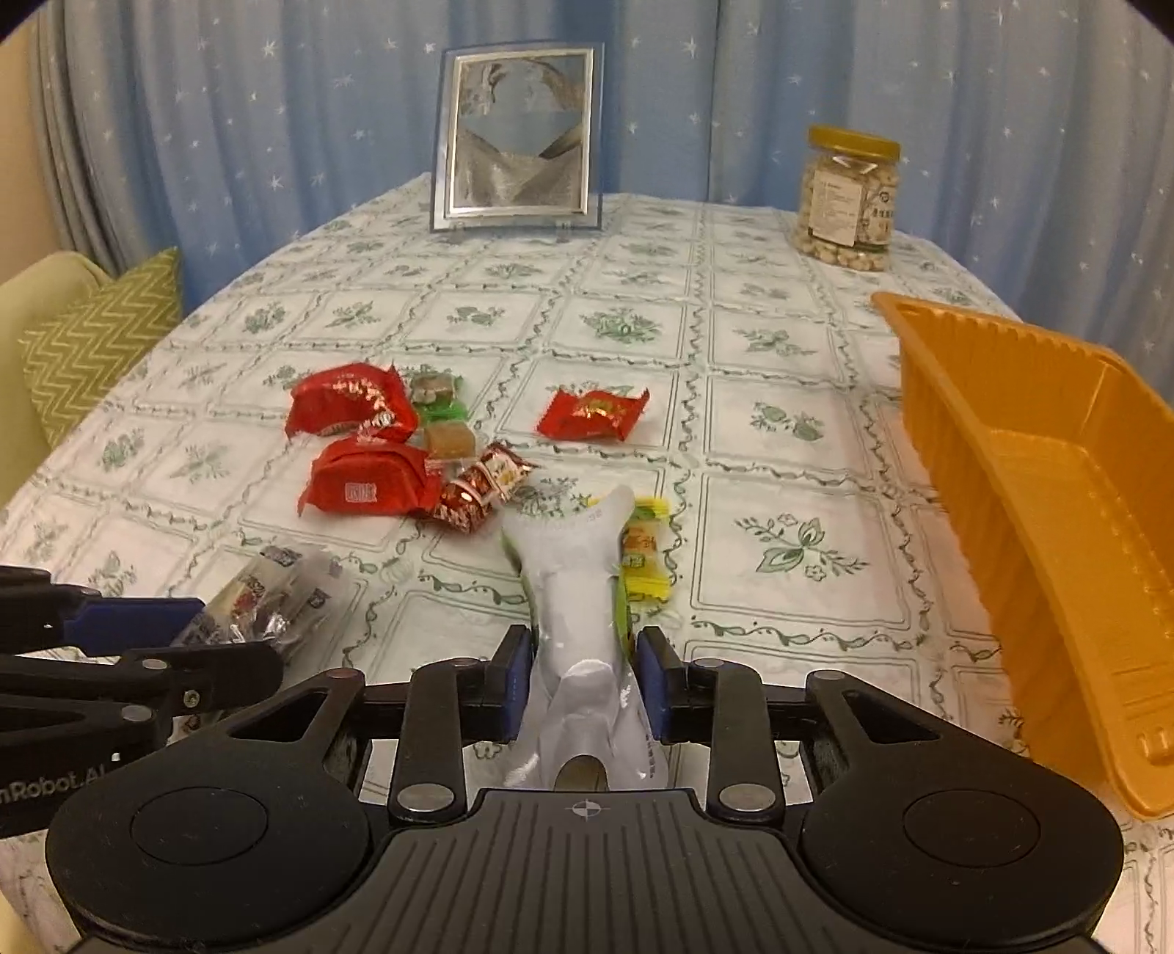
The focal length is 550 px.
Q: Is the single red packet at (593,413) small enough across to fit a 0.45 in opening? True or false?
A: false
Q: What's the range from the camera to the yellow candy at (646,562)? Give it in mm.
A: Looks like 196 mm.
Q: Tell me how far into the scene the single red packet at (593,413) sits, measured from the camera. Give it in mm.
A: It's about 248 mm away.
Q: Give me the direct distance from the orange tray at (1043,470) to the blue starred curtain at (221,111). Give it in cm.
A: Roughly 128.7 cm in a straight line.
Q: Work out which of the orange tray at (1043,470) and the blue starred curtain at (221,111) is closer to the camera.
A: Going with the orange tray.
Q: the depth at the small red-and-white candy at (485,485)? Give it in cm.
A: Around 21.6 cm.
